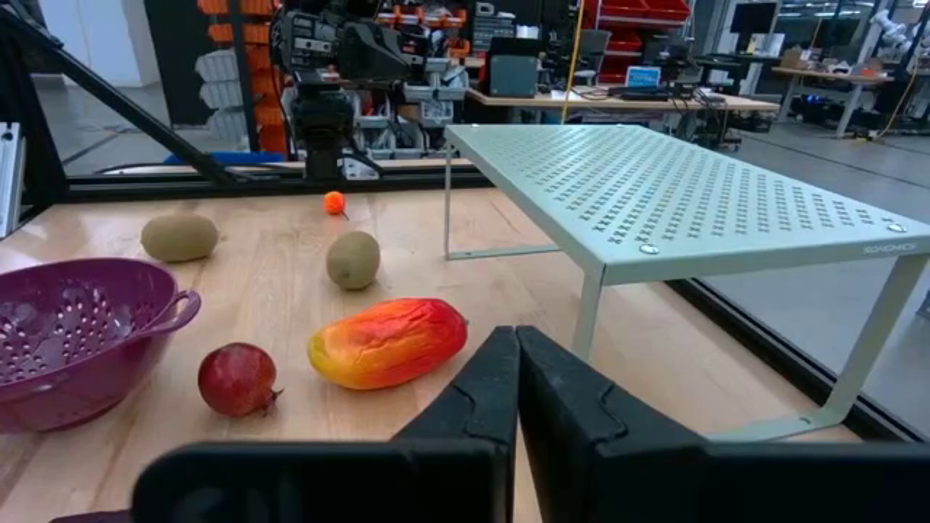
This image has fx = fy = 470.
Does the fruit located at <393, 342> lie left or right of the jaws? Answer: My answer: left.
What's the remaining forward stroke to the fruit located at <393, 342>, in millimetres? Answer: About 203 millimetres.
